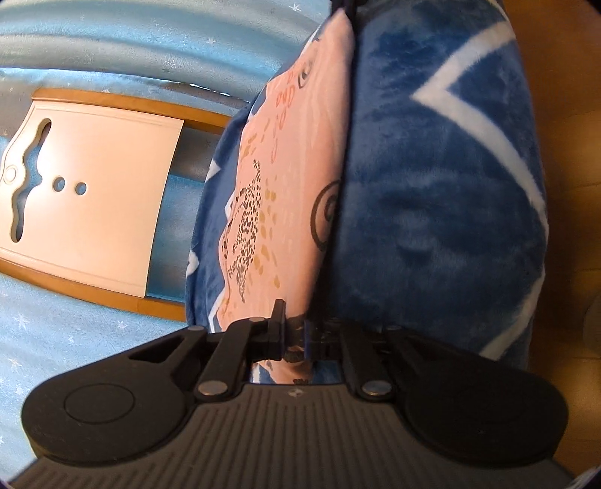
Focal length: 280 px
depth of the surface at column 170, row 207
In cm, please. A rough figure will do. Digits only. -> 46
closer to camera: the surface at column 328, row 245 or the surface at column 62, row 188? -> surface at column 328, row 245
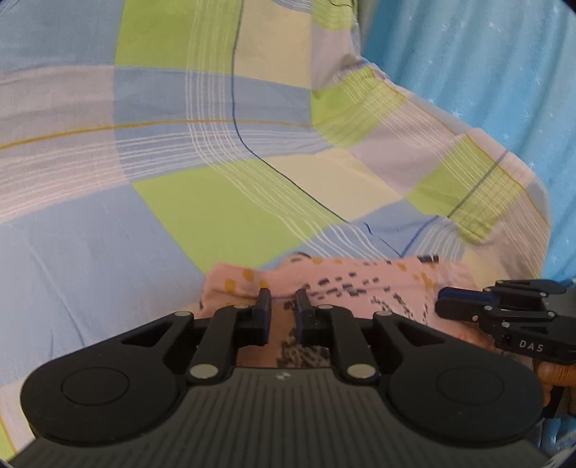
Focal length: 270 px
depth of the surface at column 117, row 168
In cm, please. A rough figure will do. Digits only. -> 24
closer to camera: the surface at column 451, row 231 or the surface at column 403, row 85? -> surface at column 451, row 231
